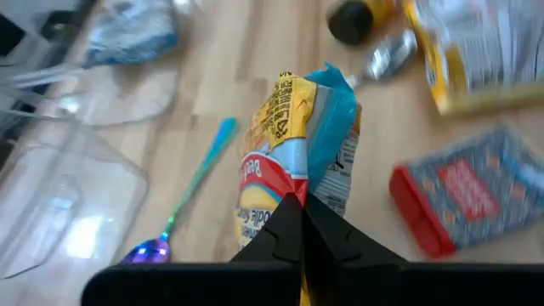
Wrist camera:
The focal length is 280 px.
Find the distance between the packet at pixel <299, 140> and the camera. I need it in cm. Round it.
11
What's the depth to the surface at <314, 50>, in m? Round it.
0.32
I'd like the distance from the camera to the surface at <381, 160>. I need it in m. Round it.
0.24
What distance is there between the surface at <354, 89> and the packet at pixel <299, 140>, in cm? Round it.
20
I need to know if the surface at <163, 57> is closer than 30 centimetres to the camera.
nope
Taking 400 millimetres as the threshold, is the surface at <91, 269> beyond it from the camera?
nope
